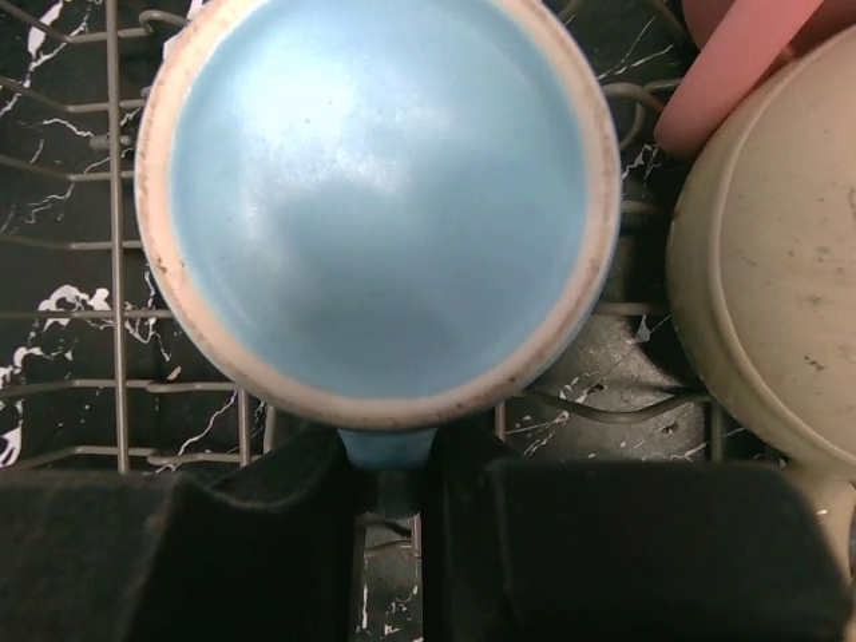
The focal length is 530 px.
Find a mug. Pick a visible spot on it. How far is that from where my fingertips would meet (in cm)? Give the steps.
Where the fingertips would meet: at (400, 385), depth ≈ 14.9 cm
Mug: at (379, 181), depth ≈ 6.6 cm
Forward = object depth - fingertip depth = 6.6 - 14.9 = -8.3 cm
Right of the fingertips ≈ 0.2 cm
Down from the fingertips ≈ -3.5 cm
Straight-line distance = √(forward² + right² + down²) = √((-8.3)² + 0.2² + (-3.5)²) = 9.0 cm
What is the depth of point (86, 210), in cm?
23.1
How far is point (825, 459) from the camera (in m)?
0.100
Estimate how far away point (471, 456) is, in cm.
8.6
